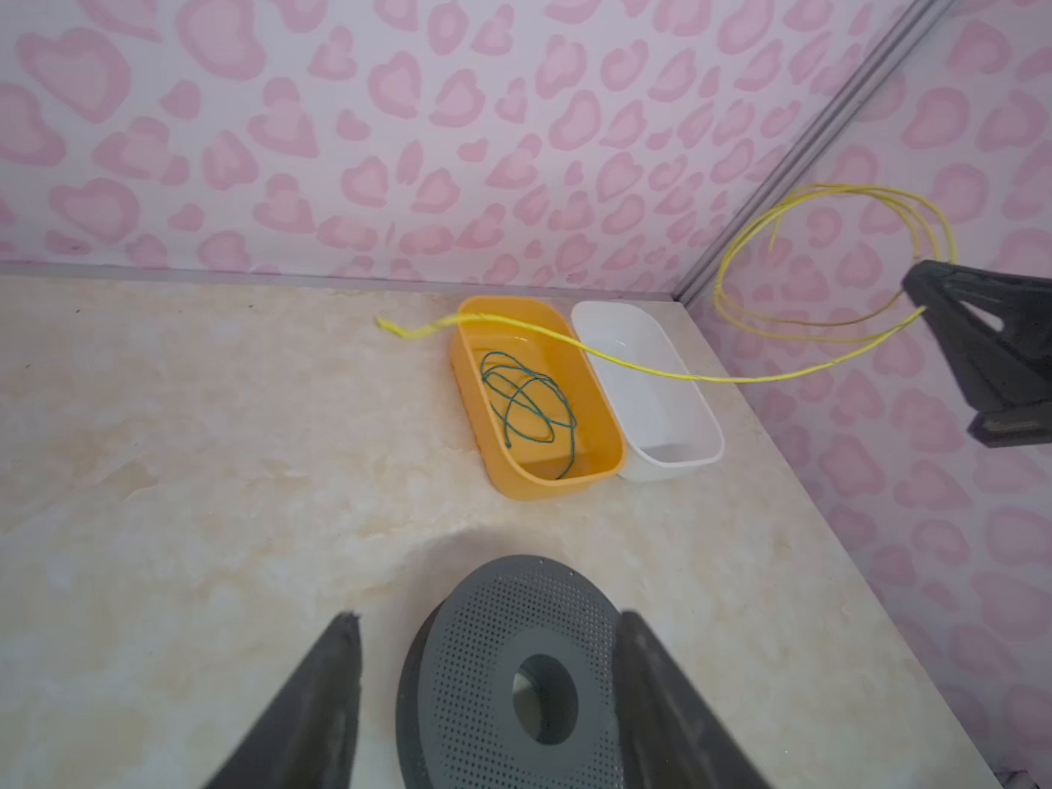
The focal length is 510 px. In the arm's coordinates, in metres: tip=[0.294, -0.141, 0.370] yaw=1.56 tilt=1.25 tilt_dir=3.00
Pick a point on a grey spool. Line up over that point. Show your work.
Grey spool: pixel (526, 619)
Spot straight below the gripper: below the image
Gap right in the image: about 0.158 m
Gap up in the image: about 0.106 m
Image right, in the arm's axes = (cos(yaw), sin(yaw)) = (cos(1.56), sin(1.56)) = (0.011, 1.000)
Image up, in the arm's axes = (-sin(yaw), cos(yaw)) = (-1.000, 0.011)
Move = gap right * image right + gap up * image up = 0.158 * (0.011, 1.000) + 0.106 * (-1.000, 0.011) = (-0.104, 0.159) m
Goal = tip + move = (0.294, -0.141) + (-0.104, 0.159) = (0.190, 0.018) m
Distance to move = sqrt((-0.104)^2 + 0.159^2) = 0.190 m
Lined up already (within 0.02 m)? 0.190 >= 0.02, so no
